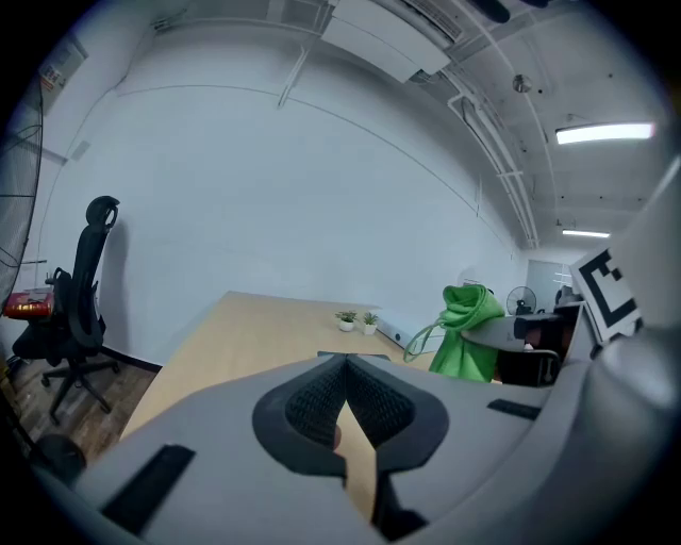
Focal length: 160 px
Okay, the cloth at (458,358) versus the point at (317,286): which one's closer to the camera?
the cloth at (458,358)

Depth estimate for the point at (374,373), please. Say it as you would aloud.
eight centimetres

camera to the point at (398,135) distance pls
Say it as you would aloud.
one hundred twenty-three centimetres

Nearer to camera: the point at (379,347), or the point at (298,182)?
the point at (379,347)

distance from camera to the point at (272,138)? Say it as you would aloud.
eighty-six centimetres

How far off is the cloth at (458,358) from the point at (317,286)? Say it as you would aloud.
ninety-eight centimetres

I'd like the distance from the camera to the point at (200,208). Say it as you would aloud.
seventy-six centimetres

